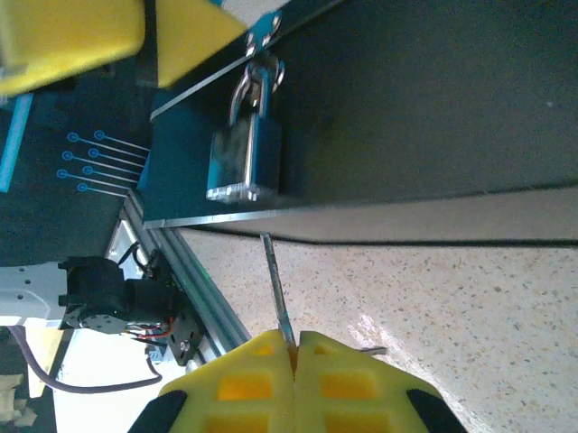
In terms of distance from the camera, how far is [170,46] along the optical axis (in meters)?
0.20

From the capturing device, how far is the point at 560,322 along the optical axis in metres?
0.20

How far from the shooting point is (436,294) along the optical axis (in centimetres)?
25.6

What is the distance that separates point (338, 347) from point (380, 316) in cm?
21.9

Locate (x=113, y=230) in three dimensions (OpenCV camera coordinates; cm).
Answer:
(-38.3, 2.2, 76.2)

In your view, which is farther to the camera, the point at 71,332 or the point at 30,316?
the point at 71,332

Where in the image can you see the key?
(275, 289)

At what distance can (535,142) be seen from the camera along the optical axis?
0.07 metres

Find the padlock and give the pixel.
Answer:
(242,161)

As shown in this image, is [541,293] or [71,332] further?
[71,332]

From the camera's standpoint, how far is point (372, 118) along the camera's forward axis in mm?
101

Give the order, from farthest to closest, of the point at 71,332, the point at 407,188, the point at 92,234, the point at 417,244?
1. the point at 71,332
2. the point at 92,234
3. the point at 417,244
4. the point at 407,188

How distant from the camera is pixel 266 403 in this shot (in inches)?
2.36

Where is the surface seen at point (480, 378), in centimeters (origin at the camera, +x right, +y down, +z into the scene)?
(12.4, 10.3, 22.7)

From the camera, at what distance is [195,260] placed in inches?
19.80

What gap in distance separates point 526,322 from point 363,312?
0.12 meters

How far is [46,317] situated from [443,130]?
18.02 inches

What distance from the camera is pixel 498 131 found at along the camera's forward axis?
0.256ft

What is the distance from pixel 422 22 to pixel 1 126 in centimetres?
70.3
